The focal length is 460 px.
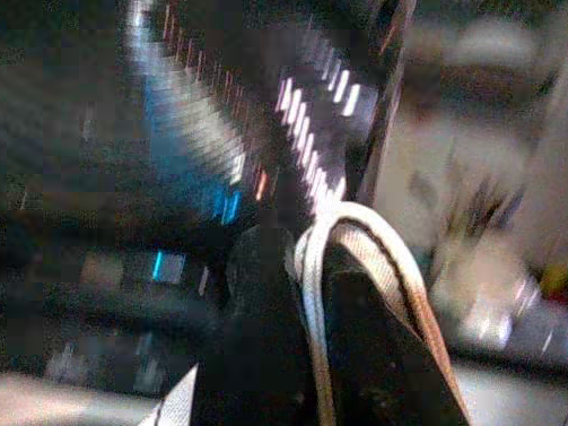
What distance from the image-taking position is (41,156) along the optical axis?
0.47 m

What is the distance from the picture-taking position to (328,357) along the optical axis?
65mm

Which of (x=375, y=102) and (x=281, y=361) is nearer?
(x=281, y=361)

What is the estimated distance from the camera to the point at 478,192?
92.6cm

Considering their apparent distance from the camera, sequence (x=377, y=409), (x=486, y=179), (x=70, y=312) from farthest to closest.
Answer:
1. (x=486, y=179)
2. (x=70, y=312)
3. (x=377, y=409)

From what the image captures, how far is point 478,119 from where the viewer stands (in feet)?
2.94

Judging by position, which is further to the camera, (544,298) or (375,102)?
(544,298)

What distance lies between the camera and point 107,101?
1.608ft

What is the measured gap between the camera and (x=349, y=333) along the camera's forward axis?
2.57 inches

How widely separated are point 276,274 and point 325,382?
19 mm

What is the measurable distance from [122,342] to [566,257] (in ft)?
3.03

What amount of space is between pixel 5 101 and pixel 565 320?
1.10 meters

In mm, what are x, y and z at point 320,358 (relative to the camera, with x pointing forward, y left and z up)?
(65, -5, -21)

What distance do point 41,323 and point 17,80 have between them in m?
0.26

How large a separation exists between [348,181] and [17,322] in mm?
345

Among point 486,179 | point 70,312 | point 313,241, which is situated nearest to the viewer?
point 313,241

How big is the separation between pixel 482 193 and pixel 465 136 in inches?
4.80

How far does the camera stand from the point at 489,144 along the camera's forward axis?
0.91 meters

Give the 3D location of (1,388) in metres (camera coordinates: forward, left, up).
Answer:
(0.416, 0.269, -0.167)

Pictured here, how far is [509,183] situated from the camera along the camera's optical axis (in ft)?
3.04

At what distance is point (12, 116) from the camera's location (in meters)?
0.47

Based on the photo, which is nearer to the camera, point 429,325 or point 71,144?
point 429,325

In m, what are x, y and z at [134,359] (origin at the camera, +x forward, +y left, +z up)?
(0.423, 0.142, -0.140)
